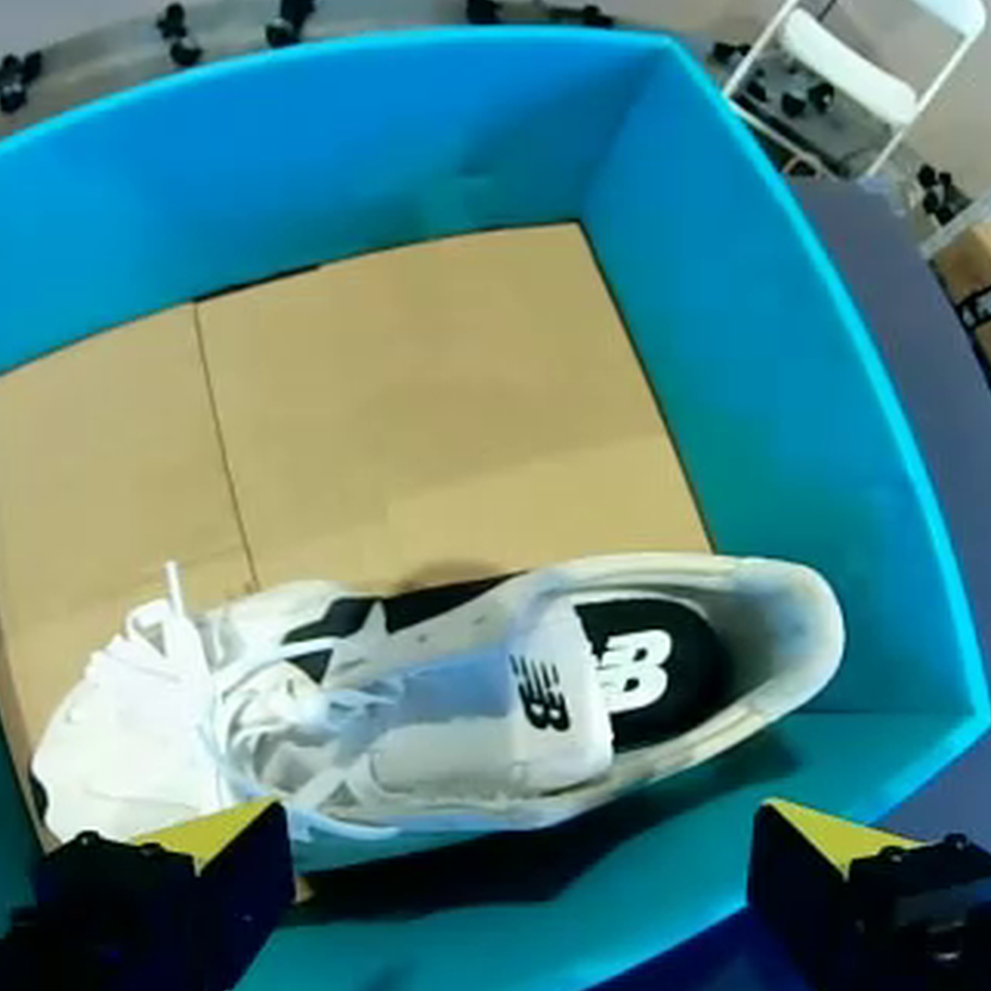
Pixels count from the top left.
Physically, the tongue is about 6.6cm in length.
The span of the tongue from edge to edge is 4.2cm.
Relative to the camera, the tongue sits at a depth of 17.9cm.
